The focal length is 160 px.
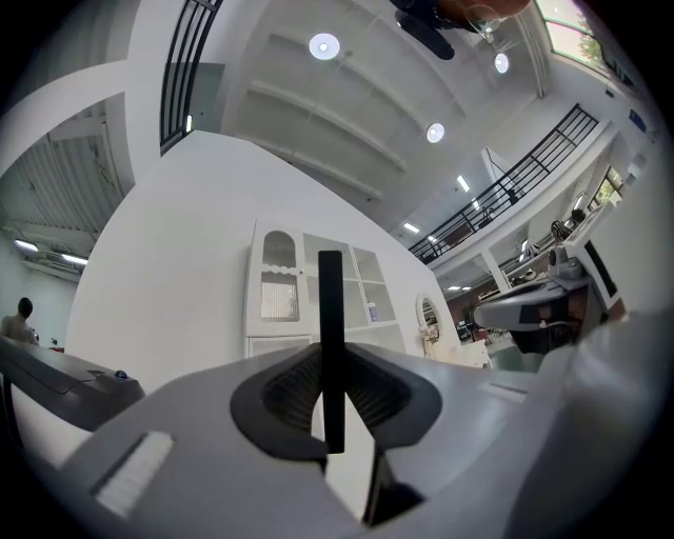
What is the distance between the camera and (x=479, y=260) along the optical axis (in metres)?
4.152

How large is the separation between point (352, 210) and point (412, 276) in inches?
49.58

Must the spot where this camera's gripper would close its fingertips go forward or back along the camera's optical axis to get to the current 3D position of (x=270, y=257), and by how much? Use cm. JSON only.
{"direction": "forward", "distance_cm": 66.7}

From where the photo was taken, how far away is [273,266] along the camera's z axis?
761mm

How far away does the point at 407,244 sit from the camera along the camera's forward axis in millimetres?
7084

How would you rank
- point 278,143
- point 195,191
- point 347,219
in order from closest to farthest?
point 195,191, point 347,219, point 278,143

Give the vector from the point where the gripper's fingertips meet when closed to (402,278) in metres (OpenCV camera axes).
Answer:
(0.848, 0.093, 1.796)

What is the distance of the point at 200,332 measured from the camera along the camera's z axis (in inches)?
24.23

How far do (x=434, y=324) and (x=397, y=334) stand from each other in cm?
114.3

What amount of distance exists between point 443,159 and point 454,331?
19.312ft

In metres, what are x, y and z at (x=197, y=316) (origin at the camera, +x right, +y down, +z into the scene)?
(-0.703, 0.254, 0.642)

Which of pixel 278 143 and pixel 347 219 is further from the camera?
pixel 278 143

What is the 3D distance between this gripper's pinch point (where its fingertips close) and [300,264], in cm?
77.7

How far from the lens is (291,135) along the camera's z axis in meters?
3.599

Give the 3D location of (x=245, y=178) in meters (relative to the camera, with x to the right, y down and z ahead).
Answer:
(-0.885, -0.882, 1.339)

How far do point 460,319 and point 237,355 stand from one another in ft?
25.639

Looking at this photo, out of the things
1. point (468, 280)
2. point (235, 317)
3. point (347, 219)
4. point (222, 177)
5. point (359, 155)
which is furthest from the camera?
point (468, 280)

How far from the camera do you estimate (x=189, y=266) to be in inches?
28.46

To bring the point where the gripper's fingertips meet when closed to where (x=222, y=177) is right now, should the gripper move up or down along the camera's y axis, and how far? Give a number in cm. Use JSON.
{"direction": "up", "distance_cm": 89.2}

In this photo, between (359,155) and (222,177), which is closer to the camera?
(222,177)

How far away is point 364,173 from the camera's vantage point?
16.726 ft

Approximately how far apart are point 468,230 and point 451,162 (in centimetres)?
282.9

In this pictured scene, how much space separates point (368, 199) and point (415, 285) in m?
4.981

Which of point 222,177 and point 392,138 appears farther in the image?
point 392,138

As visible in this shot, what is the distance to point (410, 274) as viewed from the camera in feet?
6.881

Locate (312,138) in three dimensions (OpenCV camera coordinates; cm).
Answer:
(-65.2, -371.1, 381.7)

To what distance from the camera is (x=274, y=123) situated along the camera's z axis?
320.9 cm
